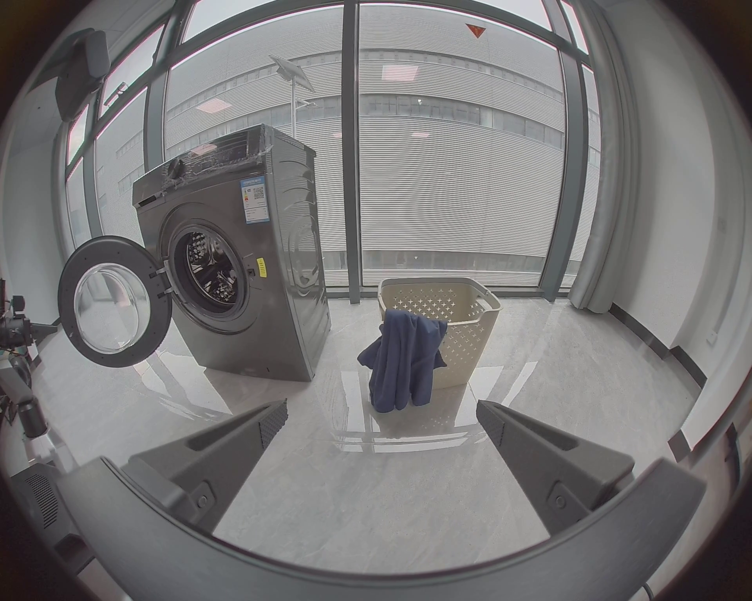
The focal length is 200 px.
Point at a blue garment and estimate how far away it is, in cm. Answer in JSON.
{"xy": [404, 360], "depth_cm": 54.7}
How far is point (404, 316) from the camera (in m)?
0.520
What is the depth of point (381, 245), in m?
1.276
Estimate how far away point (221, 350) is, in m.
0.677
